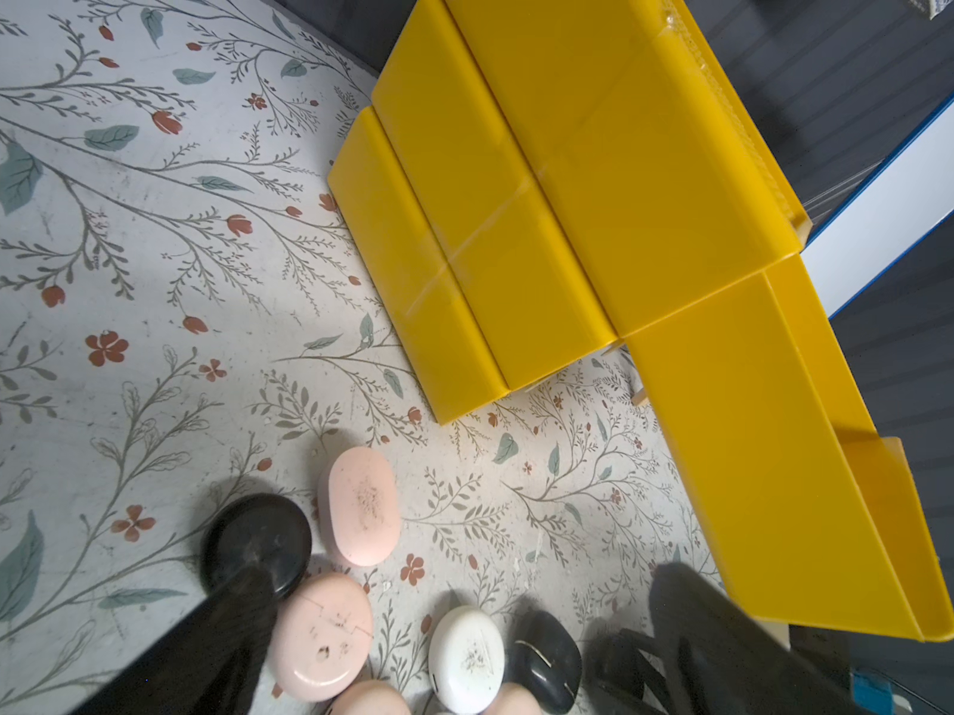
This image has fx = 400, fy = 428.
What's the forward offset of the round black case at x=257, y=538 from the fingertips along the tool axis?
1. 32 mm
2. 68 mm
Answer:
2. 68 mm
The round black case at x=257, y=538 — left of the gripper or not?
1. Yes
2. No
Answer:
1. Yes
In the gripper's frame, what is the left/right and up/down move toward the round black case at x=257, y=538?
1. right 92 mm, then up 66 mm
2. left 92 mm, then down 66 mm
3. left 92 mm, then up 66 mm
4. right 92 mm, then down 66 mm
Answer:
2. left 92 mm, then down 66 mm
